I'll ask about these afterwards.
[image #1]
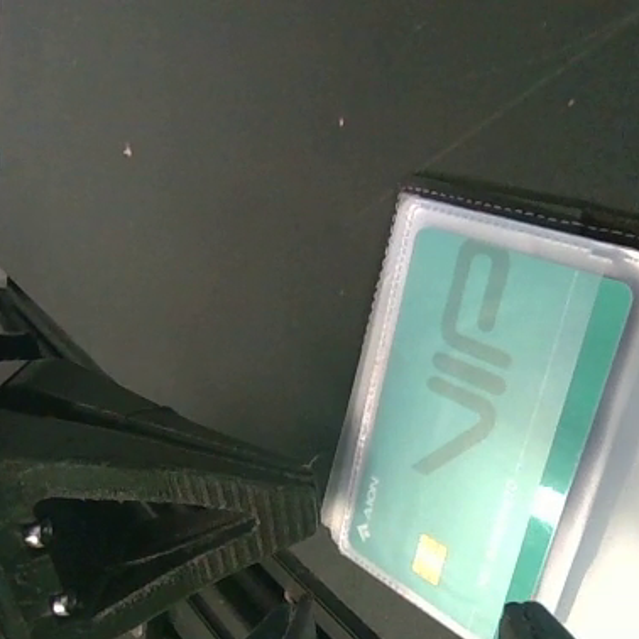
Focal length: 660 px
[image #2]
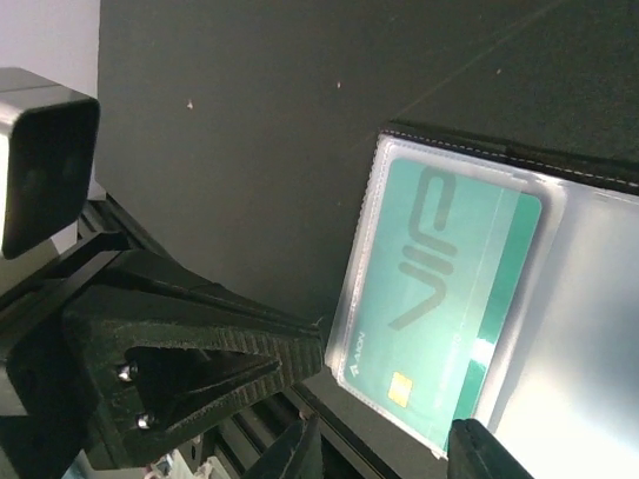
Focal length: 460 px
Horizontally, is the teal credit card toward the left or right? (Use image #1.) right
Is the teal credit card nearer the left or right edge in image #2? right
